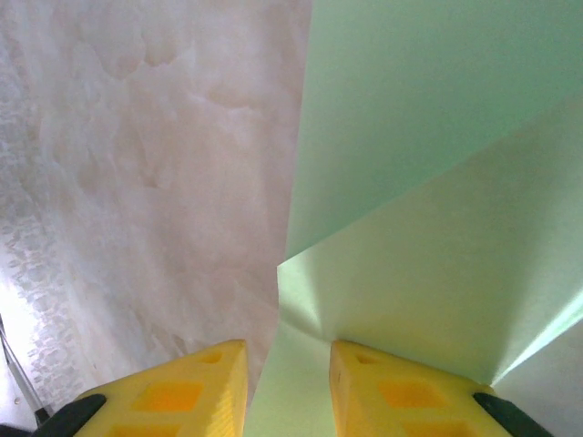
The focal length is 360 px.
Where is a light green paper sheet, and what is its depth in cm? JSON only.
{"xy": [458, 278], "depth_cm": 6.7}
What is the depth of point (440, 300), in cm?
7.0
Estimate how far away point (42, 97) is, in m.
0.204
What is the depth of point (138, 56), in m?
0.127
